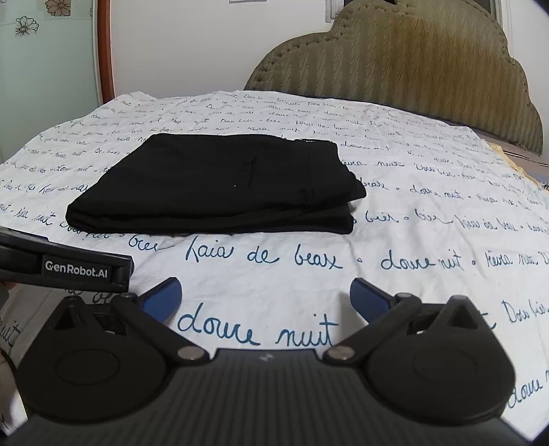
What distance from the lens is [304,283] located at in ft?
0.57

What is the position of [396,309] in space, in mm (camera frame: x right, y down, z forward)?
(44, 29, 81)

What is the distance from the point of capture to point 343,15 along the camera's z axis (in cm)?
78.9

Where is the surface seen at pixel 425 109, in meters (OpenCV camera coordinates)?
(0.739, -0.585, 0.996)

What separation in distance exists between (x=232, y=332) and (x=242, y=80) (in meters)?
1.15

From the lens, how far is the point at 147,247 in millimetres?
200

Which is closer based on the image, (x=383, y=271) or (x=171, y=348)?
(x=171, y=348)

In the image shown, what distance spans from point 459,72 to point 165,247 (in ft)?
4.75

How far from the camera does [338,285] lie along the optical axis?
0.564 feet

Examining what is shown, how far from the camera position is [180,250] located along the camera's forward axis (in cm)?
19.8

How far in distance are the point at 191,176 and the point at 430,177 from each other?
328 mm

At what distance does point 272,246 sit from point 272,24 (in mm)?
1128

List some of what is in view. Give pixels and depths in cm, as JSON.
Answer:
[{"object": "padded olive headboard", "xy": [412, 75], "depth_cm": 91.0}]

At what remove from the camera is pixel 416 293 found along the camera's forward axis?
0.16 m

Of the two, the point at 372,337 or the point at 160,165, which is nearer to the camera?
the point at 372,337

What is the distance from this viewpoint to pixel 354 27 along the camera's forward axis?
2.668 ft

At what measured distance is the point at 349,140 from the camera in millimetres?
448

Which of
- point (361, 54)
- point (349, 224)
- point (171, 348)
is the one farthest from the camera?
point (361, 54)
